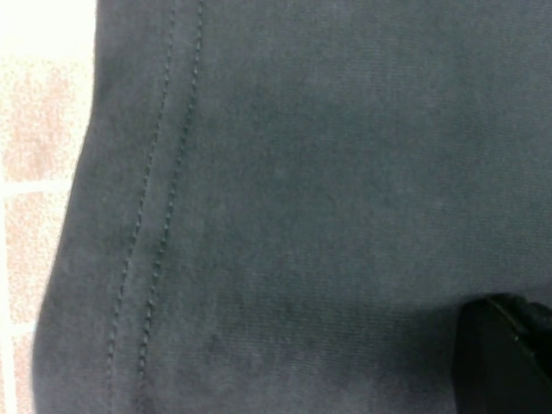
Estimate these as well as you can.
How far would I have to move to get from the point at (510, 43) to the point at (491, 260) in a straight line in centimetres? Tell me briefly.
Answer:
Just about 4.6cm.
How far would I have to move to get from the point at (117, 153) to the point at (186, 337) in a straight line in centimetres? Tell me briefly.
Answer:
Just about 3.9cm.
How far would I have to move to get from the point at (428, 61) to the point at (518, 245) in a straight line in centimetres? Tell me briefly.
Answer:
Just about 4.3cm.
